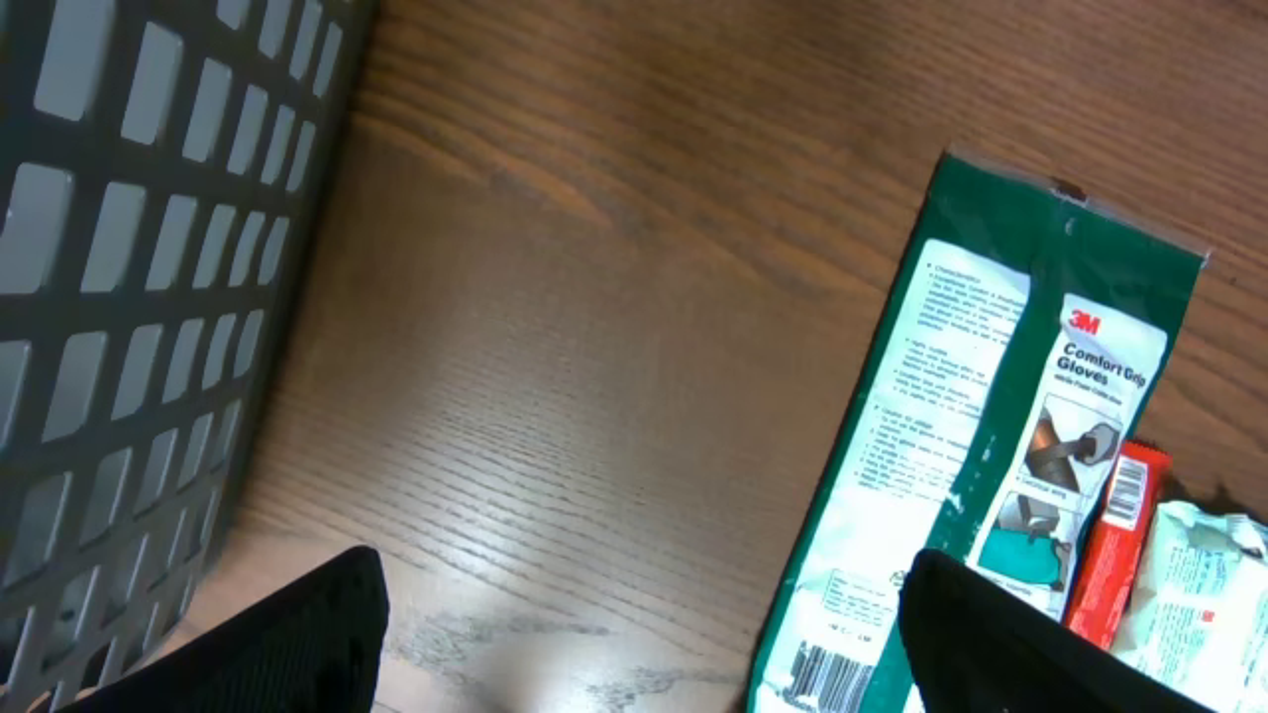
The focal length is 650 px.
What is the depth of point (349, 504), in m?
0.300
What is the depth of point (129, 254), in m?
0.157
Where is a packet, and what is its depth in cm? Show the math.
Location: (1033, 317)
Edge pixels: (843, 424), (1086, 516)
Span in pixels = √((1086 - 843)² + (516 - 424)²) = 260 px
Real span ≈ 12.0 cm
Distance from the camera = focal length × real span / span in pixels = 650 × 12.0 / 260 = 30.0 cm
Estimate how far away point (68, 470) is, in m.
0.161
